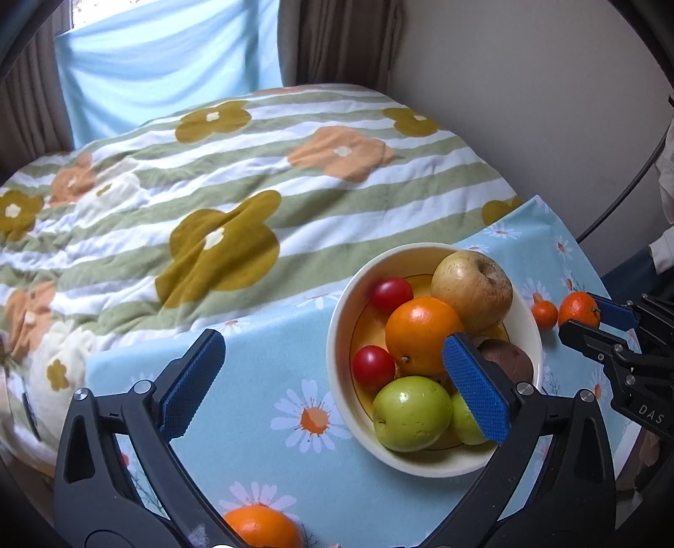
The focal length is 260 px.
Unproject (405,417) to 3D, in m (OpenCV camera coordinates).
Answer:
(0.041, 0.092, 0.125)

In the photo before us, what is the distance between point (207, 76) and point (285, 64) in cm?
38.4

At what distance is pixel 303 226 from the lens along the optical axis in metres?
0.498

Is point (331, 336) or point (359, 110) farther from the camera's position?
point (359, 110)

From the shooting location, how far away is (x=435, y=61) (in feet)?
2.695

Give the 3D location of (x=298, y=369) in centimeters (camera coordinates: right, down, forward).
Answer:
(-2.9, 8.8, 18.9)

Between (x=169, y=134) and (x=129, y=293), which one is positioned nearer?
(x=129, y=293)

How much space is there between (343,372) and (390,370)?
3.3 centimetres

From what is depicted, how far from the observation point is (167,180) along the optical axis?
553 millimetres

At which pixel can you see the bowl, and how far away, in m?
[337,337], 0.175 m

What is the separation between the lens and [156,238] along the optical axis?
459 millimetres

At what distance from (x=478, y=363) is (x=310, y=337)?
14.7 cm

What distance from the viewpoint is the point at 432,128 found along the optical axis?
783mm

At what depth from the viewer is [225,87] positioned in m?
0.989

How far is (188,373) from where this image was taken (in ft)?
0.245

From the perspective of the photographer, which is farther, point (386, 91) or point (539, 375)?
point (386, 91)

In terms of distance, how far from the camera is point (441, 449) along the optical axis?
0.147 meters

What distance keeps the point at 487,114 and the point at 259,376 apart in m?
1.063
